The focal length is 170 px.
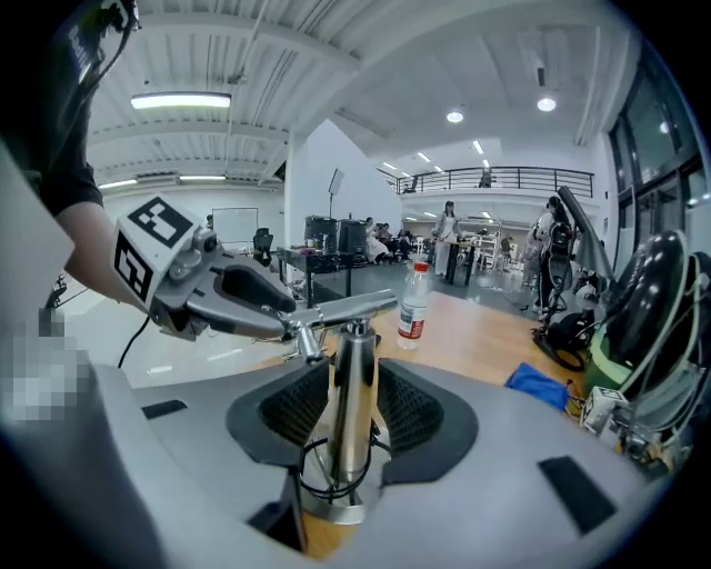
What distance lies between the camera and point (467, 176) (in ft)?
13.97

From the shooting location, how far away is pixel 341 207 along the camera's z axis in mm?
3283

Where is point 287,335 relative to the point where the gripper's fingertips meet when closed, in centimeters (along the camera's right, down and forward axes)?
(-6.4, 0.5, 6.1)

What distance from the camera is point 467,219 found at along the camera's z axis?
4.67 metres

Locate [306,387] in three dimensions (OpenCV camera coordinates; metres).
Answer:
(-0.024, 0.054, 0.074)

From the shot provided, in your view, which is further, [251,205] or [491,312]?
[251,205]

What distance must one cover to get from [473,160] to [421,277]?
6.35m

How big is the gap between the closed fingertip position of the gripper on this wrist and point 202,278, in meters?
0.16

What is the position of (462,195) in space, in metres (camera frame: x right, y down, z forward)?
(3.432, -2.699, 4.402)

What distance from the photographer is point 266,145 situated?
2609 mm

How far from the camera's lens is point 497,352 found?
0.37 meters

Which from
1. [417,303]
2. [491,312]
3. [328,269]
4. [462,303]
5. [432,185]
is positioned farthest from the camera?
[432,185]

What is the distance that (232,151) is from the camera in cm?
259.8

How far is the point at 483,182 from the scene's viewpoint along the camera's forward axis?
155.94 inches

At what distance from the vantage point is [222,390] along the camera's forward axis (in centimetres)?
4.7

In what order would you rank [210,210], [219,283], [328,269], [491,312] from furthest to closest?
[210,210] → [328,269] → [491,312] → [219,283]

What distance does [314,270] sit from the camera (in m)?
1.44

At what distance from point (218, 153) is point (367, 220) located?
383.6 cm

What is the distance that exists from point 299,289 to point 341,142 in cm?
304.3

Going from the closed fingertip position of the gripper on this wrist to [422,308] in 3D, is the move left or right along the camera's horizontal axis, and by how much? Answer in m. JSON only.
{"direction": "right", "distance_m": 0.174}

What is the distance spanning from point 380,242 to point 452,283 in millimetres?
1928

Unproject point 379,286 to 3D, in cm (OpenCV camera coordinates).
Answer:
(42.0, 9.2, 272.5)

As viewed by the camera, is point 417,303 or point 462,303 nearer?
point 417,303

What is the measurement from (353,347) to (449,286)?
314.2 cm

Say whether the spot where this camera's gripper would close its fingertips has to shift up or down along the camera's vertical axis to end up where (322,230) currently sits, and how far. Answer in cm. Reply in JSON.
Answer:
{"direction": "up", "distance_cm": 94.9}

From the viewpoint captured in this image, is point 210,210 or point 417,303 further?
point 210,210

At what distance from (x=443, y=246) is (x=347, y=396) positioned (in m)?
3.54
